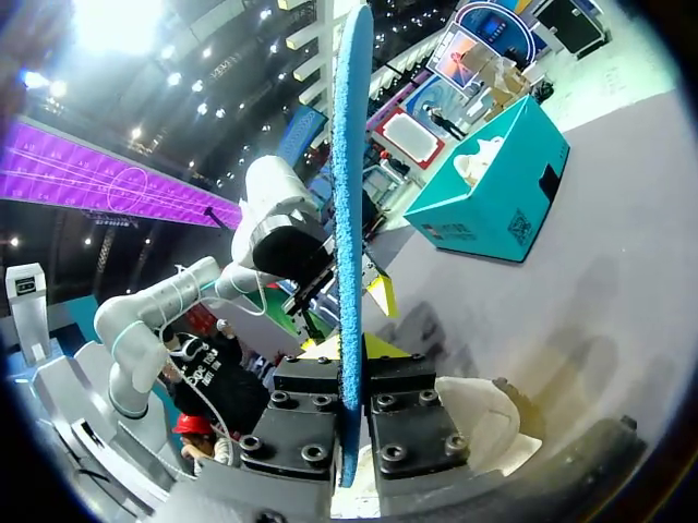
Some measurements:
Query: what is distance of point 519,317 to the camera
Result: It's 23.1 centimetres away.
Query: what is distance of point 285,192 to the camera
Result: It's 31.8 centimetres away.
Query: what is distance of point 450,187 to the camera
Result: It's 63.6 centimetres away.
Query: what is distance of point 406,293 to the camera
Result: It's 61.9 centimetres away.
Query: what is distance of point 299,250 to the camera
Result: It's 25.5 centimetres away.
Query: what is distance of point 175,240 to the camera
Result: It's 600.7 centimetres away.
